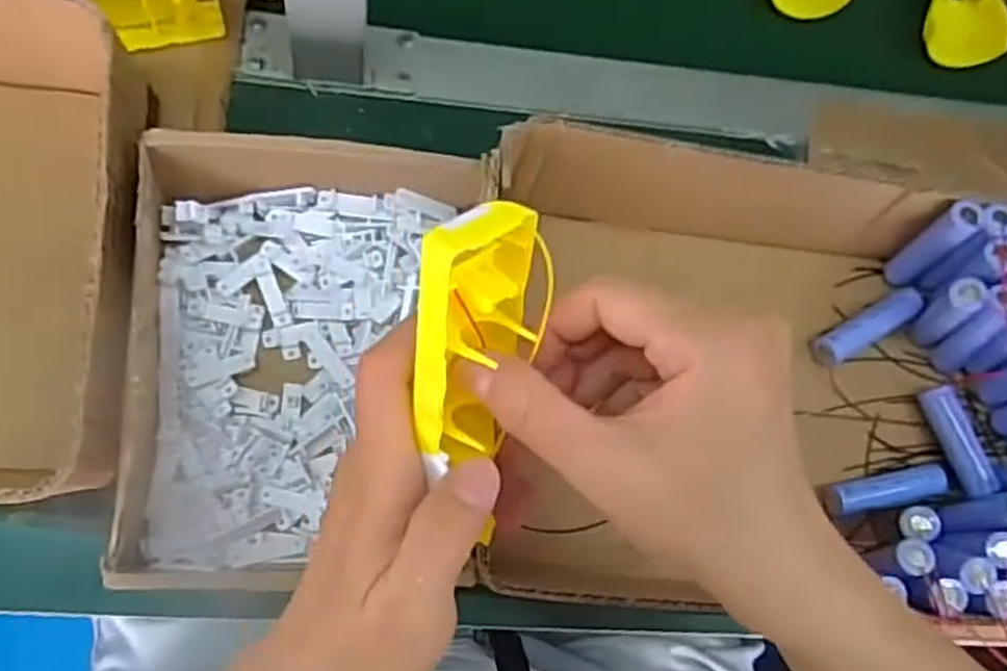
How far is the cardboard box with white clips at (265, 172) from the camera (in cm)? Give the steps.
Opposite edges: (283, 138), (283, 590)
Physical size ≈ 22.9 cm
Size in pixels = 590 − 138 = 452 px
Focal length ≈ 790 px
Distance = focal length × physical size ÷ size in pixels = 790 × 22.9 ÷ 452 = 40.0 cm
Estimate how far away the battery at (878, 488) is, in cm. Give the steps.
Opposite edges: (824, 506), (949, 478)
Physical size ≈ 7.4 cm
Size in pixels = √((949 − 824)² + (506 − 478)²) = 128 px
Distance = focal length × physical size ÷ size in pixels = 790 × 7.4 ÷ 128 = 45.7 cm
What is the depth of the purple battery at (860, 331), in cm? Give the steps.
Opposite edges: (815, 359), (922, 295)
Physical size ≈ 7.3 cm
Size in pixels = √((922 − 815)² + (359 − 295)²) = 125 px
Distance = focal length × physical size ÷ size in pixels = 790 × 7.3 ÷ 125 = 46.1 cm
